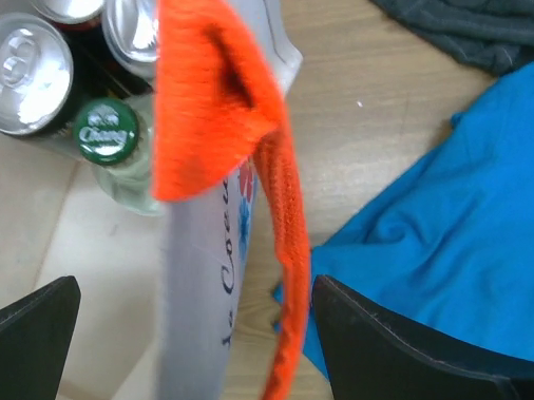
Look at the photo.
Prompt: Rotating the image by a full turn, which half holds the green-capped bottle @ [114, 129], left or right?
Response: left

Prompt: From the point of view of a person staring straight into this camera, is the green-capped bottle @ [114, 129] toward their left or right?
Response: right

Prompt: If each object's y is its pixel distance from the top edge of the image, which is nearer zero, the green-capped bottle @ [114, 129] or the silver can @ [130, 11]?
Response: the silver can

